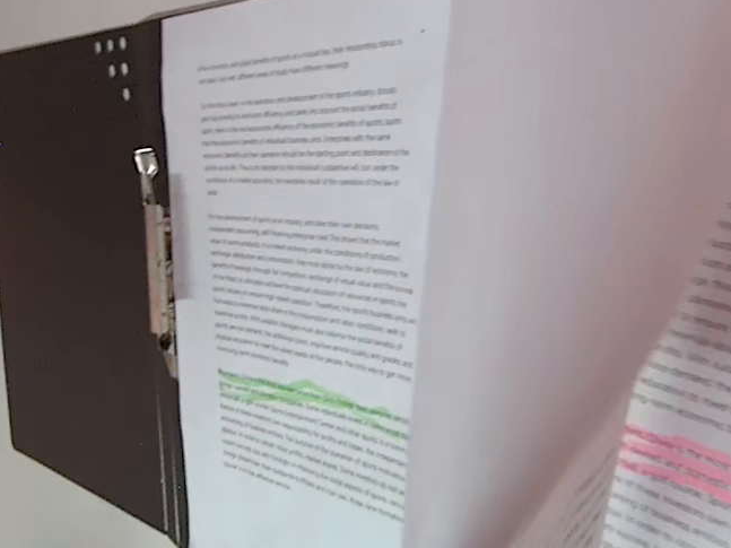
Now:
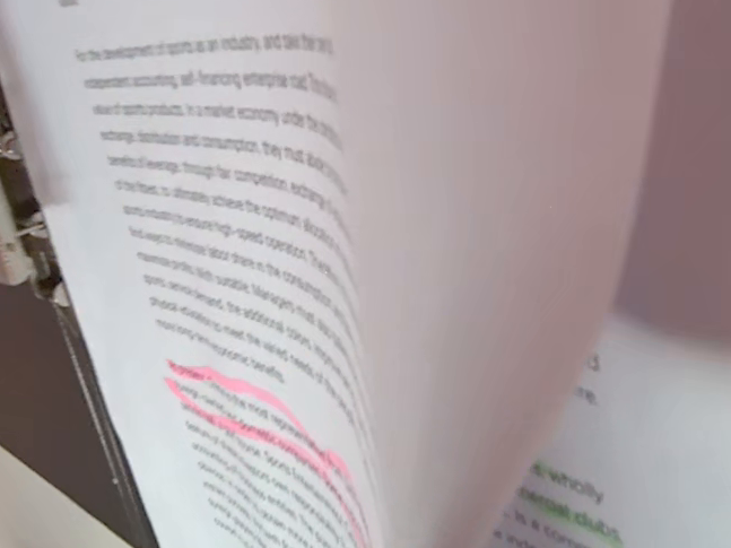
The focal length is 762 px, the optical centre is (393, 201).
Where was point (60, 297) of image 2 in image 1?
[171, 349]
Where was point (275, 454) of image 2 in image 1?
[273, 430]
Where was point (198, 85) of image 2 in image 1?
[274, 250]
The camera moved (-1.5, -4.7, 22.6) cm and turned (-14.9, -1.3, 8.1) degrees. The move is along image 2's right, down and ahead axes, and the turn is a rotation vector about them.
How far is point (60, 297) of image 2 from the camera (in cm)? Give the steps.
Same point in image 1: (171, 349)
Lens distortion: small, but non-square pixels can throw off triangulation
Depth by eye: about 23.8 cm
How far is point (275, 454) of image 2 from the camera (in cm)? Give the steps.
Same point in image 1: (273, 430)
Lens distortion: small, but non-square pixels can throw off triangulation
Depth by eye: about 19.4 cm
